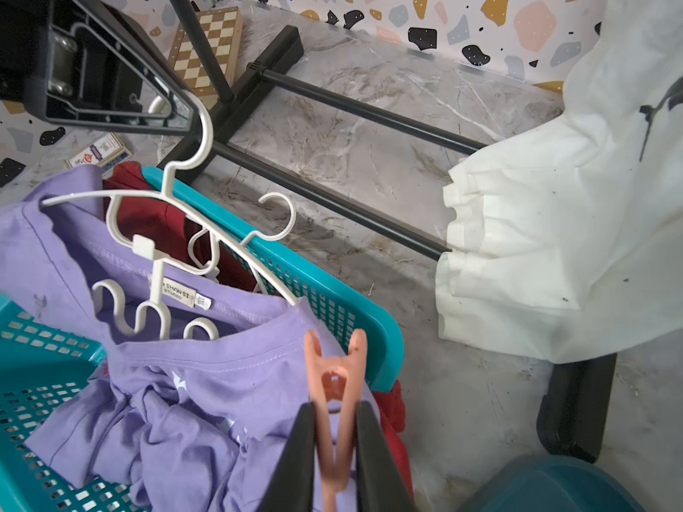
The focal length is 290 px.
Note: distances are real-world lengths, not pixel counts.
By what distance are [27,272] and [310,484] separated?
27.7cm

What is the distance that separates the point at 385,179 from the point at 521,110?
238 millimetres

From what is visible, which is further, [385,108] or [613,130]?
[385,108]

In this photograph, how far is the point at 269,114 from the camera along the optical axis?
0.489m

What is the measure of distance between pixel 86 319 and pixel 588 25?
2.173 feet

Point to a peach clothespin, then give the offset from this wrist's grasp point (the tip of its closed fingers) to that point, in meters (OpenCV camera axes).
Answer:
(336, 376), offset (-0.001, -0.012, 0.002)

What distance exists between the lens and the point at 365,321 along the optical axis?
0.245 meters

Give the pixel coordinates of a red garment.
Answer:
[144,217]

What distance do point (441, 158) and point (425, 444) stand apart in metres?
0.341

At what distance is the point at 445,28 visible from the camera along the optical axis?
1.632 feet

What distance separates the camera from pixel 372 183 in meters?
0.416

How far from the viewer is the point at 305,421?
8.3 cm

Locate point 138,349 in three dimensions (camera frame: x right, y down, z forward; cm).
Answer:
(-15.2, 6.5, 21.2)

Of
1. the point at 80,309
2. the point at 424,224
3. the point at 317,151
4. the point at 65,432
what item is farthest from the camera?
the point at 317,151

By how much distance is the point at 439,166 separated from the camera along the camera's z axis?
0.417m

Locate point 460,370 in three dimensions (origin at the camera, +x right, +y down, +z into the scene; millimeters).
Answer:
(126, 114, 310)

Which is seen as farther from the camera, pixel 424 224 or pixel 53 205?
pixel 424 224

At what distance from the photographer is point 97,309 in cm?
21.4

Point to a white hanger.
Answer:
(143, 246)

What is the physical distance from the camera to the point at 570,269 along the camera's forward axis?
27.5 centimetres
